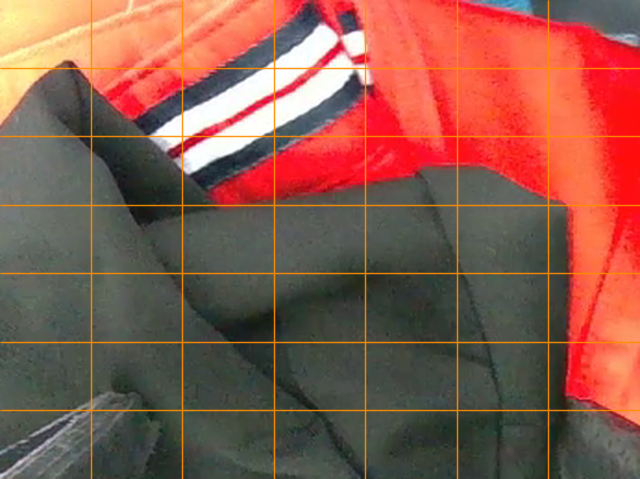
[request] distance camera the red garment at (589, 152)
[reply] 0.155 metres.
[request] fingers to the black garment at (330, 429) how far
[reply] 0.015 metres.
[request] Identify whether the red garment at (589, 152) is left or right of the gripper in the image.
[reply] Right.
